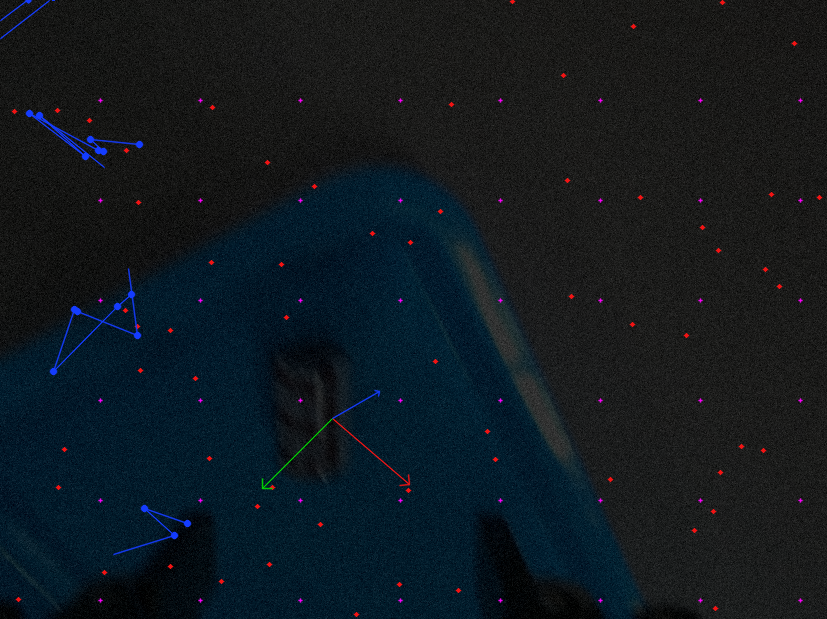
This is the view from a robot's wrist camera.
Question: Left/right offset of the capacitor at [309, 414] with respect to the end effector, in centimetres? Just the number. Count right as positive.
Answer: -1.5

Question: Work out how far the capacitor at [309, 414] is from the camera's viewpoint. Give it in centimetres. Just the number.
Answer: 20.8

